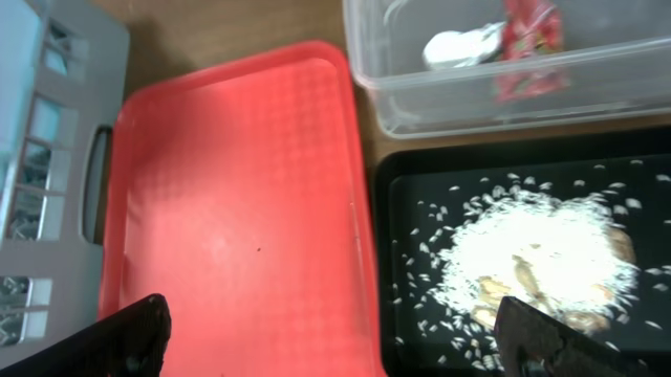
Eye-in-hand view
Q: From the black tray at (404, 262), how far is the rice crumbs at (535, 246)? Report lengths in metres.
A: 0.107 metres.
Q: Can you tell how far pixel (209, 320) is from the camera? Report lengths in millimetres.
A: 337 millimetres.
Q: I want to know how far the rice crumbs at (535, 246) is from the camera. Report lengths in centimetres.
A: 27.8 centimetres.
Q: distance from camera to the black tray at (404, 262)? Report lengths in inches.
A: 12.0 inches.
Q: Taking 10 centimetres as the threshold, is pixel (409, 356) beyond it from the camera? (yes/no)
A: Yes.
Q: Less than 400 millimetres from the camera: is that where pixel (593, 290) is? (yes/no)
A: Yes.
